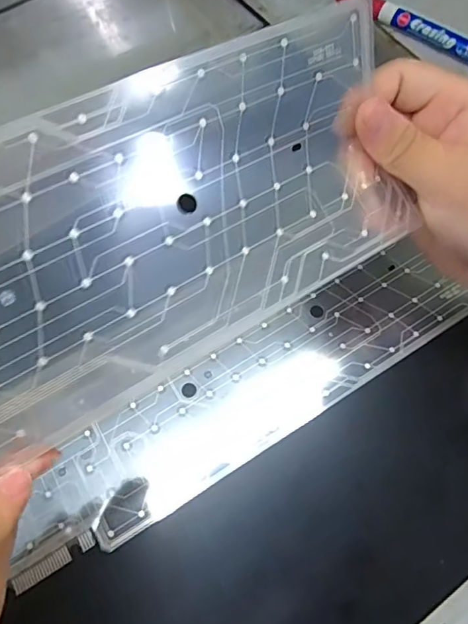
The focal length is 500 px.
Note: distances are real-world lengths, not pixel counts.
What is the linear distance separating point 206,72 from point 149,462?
20.6 cm

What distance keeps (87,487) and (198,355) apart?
0.129 meters

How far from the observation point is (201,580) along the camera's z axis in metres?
0.267

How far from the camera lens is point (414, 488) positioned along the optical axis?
0.282 metres

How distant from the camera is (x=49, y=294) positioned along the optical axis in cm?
18.8

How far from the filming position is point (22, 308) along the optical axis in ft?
0.606

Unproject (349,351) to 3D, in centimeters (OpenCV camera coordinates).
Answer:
(7.0, 2.4, 30.8)

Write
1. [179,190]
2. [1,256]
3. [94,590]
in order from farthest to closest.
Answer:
[94,590] > [179,190] > [1,256]

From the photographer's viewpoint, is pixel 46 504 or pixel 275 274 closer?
pixel 275 274

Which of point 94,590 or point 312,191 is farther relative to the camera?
point 94,590

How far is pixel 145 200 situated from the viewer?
199 mm

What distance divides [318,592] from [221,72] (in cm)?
25.3

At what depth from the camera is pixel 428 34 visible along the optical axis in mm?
390

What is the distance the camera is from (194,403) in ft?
0.986

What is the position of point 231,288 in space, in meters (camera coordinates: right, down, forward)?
(-0.001, -0.010, 0.214)

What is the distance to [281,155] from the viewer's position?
222mm

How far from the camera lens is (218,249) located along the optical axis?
21.3 cm

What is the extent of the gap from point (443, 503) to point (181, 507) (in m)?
0.142

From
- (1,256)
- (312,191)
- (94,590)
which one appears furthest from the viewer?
(94,590)

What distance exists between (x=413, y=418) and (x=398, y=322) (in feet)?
0.193

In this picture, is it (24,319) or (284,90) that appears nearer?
(24,319)

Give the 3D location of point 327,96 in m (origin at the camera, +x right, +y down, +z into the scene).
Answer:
(0.042, -0.095, 0.219)

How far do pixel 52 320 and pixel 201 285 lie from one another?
2.38 inches
